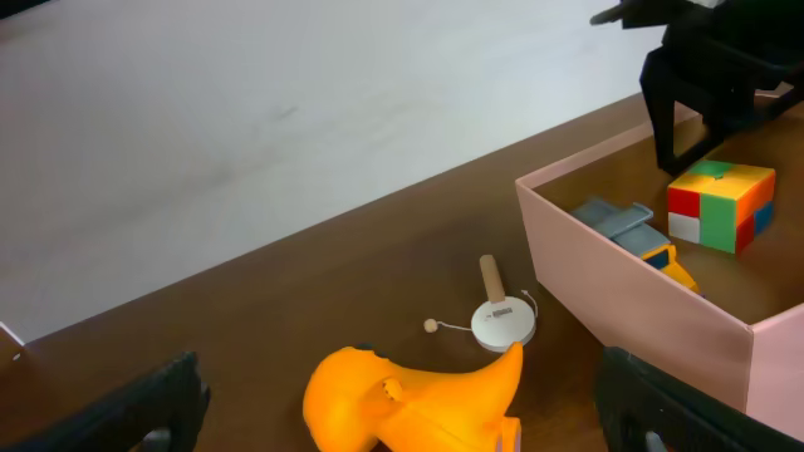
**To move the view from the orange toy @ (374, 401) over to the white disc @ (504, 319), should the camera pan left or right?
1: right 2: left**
1

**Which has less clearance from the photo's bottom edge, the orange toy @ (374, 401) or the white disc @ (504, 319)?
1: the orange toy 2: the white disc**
1

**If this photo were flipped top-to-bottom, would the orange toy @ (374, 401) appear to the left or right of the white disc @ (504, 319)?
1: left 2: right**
1

